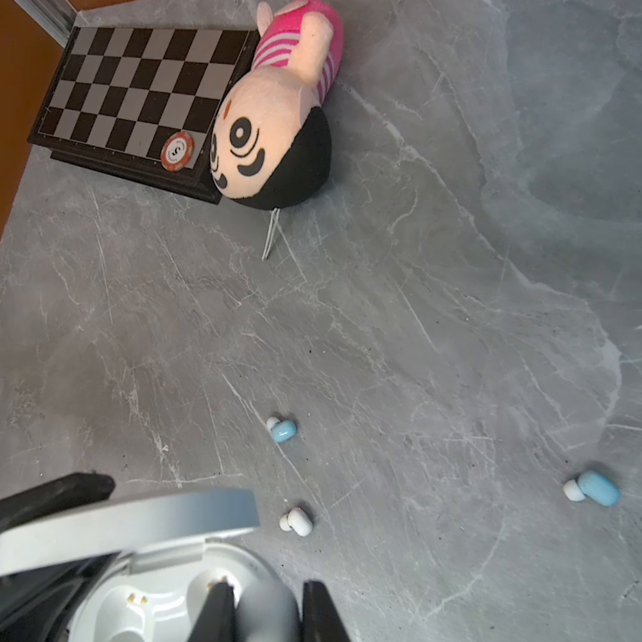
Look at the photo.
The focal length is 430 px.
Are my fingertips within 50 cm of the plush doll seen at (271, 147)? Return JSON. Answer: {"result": true}
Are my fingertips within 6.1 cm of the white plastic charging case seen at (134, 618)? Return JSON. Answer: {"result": true}
